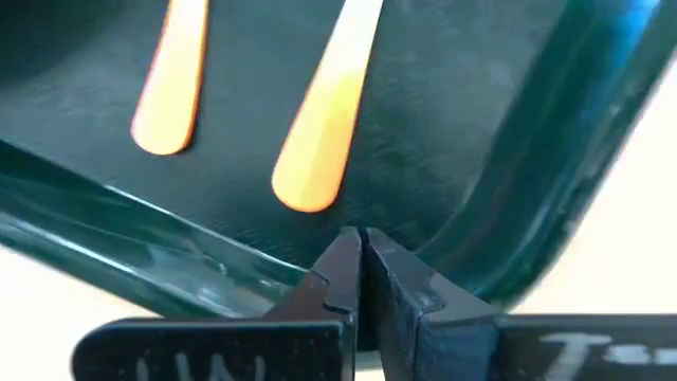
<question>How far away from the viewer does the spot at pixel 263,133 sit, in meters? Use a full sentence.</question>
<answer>The camera is separated from the spot at pixel 263,133 by 0.123 m.</answer>
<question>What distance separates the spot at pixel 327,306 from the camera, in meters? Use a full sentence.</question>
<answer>The range from the camera to the spot at pixel 327,306 is 0.061 m.</answer>
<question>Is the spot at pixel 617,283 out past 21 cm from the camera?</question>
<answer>nope</answer>
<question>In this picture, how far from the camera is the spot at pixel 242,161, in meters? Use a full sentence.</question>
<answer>The camera sees the spot at pixel 242,161 at a depth of 0.124 m.</answer>
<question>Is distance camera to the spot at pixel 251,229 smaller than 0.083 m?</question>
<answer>nope</answer>
